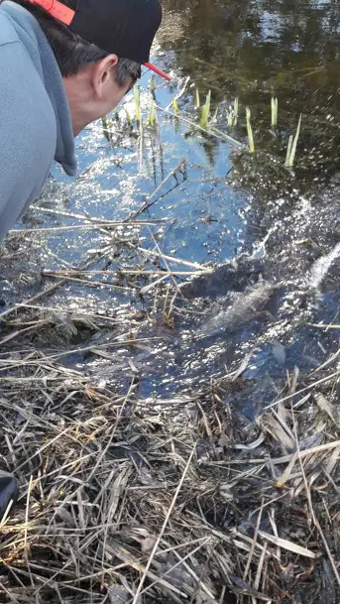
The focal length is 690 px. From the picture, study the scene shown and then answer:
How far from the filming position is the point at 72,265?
13.1 feet

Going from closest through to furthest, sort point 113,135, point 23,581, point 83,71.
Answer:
point 83,71 → point 23,581 → point 113,135

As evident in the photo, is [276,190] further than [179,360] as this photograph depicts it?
Yes

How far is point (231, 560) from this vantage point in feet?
7.54

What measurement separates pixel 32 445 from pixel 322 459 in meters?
1.13

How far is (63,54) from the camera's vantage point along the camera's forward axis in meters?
1.85

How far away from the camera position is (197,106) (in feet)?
17.1

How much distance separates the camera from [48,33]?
72.2 inches

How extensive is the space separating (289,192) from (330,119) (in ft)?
3.50

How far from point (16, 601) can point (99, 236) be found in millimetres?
2427

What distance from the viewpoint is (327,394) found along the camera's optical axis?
2978 millimetres

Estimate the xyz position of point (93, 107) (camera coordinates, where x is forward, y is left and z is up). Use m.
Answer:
(2.01, 0.22, 0.57)

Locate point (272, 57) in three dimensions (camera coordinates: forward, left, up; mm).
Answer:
(6026, -900, 2156)

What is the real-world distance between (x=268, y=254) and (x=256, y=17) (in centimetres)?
382

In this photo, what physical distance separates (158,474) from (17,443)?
582 mm

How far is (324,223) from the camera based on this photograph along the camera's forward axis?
413cm

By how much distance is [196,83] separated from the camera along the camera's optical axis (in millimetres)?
5690

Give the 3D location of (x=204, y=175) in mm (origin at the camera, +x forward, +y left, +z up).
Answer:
(4687, -237, 866)

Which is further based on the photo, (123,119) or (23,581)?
(123,119)

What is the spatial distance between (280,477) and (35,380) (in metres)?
1.17

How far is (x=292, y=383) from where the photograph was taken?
3005 millimetres

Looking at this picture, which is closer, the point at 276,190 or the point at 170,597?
the point at 170,597

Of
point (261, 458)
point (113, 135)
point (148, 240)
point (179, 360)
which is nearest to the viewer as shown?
point (261, 458)
